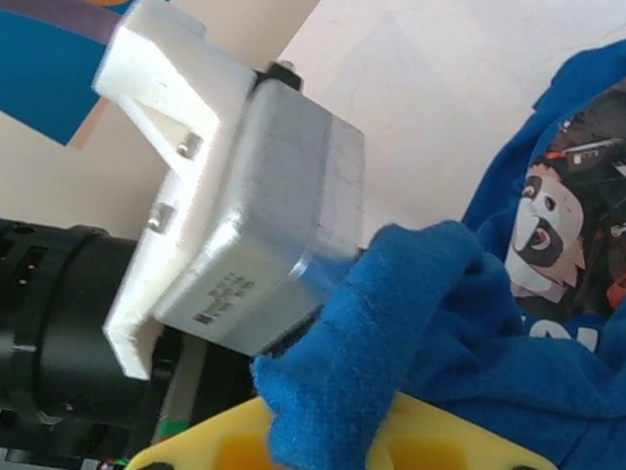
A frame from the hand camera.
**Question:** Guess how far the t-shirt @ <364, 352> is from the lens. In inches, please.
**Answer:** 2.8 in.

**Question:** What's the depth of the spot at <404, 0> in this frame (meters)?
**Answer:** 0.525 m.

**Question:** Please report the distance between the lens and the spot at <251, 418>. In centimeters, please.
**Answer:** 7.6 cm.

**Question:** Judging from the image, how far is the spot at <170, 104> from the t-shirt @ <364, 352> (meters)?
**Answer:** 0.069 m.

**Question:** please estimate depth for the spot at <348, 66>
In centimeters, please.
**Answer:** 54.4 cm.

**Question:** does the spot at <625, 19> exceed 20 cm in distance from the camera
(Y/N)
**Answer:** Y.

